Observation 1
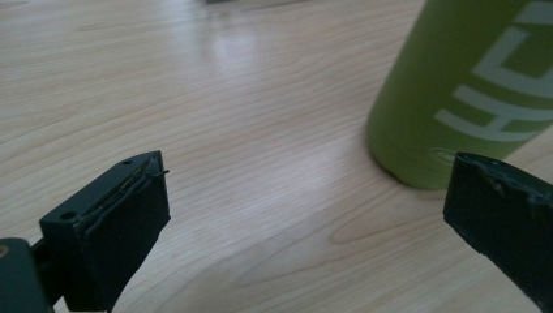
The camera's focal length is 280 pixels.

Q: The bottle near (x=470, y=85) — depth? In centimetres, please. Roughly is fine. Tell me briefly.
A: Estimated at 10 centimetres.
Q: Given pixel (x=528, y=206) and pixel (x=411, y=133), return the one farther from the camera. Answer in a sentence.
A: Pixel (x=411, y=133) lies farther out.
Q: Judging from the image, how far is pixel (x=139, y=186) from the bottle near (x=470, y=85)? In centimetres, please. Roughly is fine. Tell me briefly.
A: Straight line: 12 centimetres.
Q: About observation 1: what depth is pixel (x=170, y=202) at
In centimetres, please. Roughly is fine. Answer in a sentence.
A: The camera is 15 centimetres from pixel (x=170, y=202).
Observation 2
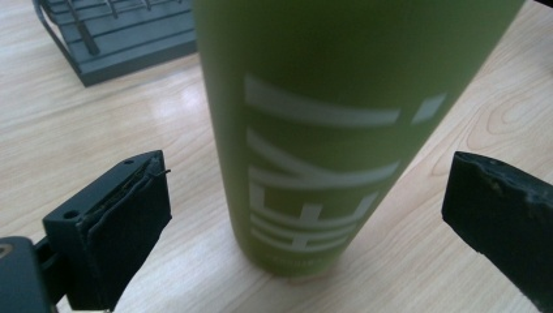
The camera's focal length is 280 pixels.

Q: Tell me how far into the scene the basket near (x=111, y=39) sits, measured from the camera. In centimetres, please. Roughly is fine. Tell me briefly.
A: About 25 centimetres.
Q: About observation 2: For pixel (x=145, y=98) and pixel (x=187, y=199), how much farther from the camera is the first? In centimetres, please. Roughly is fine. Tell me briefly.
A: by 5 centimetres
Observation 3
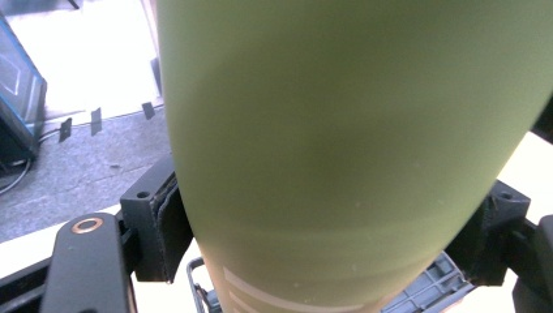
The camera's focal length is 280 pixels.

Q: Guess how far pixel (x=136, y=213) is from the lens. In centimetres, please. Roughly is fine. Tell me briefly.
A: 7 centimetres.
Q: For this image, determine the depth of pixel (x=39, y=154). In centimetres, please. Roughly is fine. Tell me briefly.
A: Depth: 126 centimetres.
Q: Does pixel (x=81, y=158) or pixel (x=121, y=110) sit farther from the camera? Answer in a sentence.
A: Pixel (x=121, y=110) lies farther out.
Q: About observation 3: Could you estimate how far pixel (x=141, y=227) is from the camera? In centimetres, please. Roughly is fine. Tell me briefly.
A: Estimated at 7 centimetres.
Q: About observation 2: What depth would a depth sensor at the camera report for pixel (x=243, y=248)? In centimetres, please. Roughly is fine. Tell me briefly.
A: Estimated at 16 centimetres.
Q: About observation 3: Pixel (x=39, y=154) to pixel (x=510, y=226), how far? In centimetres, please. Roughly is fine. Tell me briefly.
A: Approximately 164 centimetres.
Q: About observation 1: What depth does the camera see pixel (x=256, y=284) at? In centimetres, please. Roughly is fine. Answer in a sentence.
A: I'd estimate 13 centimetres.
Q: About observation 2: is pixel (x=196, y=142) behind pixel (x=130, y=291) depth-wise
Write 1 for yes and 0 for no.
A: 1
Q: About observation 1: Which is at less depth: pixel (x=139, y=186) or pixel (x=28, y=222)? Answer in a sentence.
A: Pixel (x=139, y=186) is closer to the camera.
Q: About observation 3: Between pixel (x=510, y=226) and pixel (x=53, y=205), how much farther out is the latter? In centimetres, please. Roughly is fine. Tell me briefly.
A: 102 centimetres farther.
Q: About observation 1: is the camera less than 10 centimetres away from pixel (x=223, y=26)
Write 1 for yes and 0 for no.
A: 0
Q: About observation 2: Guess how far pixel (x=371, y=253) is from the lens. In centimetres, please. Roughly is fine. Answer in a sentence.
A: The depth is 17 centimetres.
